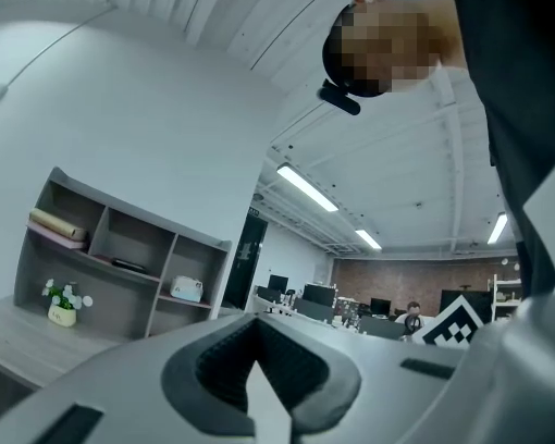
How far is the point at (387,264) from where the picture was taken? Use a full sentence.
In this image, the depth of the point at (387,264) is roughly 4.56 meters.

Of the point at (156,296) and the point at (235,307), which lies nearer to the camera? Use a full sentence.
The point at (156,296) and the point at (235,307) differ in depth, and the closer of them is the point at (156,296).

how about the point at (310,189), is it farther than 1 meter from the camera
yes

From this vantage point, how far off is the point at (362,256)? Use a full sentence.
In this image, the depth of the point at (362,256) is roughly 5.09 meters.

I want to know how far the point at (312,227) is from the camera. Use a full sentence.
In this image, the depth of the point at (312,227) is roughly 4.53 meters.

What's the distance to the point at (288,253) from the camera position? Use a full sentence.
From the lens, the point at (288,253) is about 4.63 meters away.

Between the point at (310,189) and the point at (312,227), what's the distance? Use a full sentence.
The real-world distance between the point at (310,189) and the point at (312,227) is approximately 2.43 meters.

